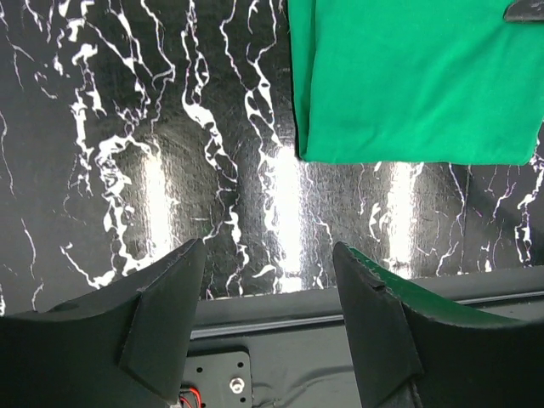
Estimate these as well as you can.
distance camera pixel (195,59)
Measure in centimeters. Answer: 28.5cm
camera to pixel (374,254) distance pls
Measure in centimeters. Answer: 34.0cm
Which is further off, pixel (107,159) or pixel (487,232)? Answer: pixel (487,232)
quick check: pixel (495,279) or pixel (313,183) closer to cam? Answer: pixel (313,183)
Estimate the distance between the camera and pixel (297,174). Measure in centimeters. Answer: 31.4cm
